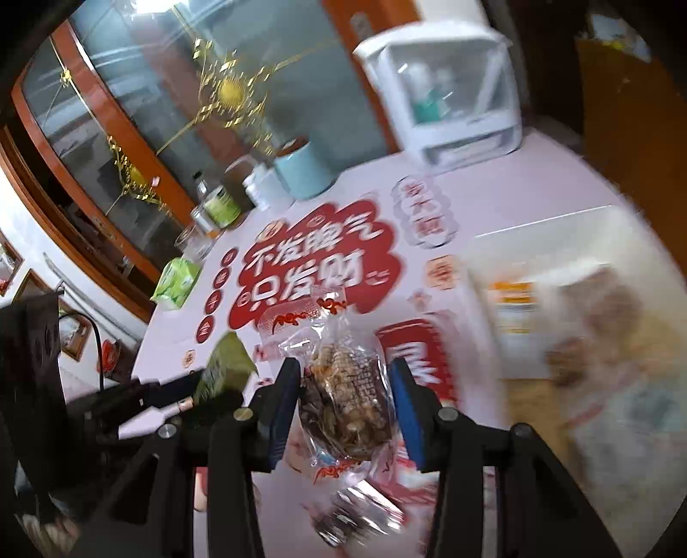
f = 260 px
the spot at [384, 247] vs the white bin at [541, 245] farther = The spot at [384, 247]
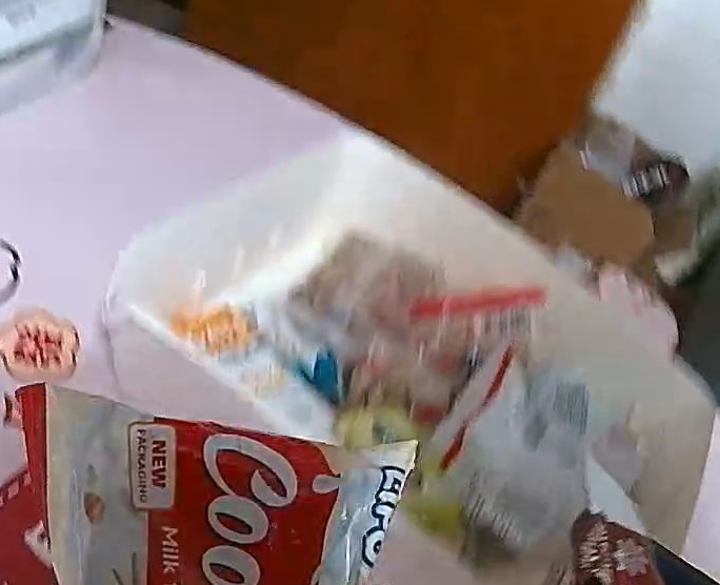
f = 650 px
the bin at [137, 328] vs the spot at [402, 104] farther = The spot at [402, 104]
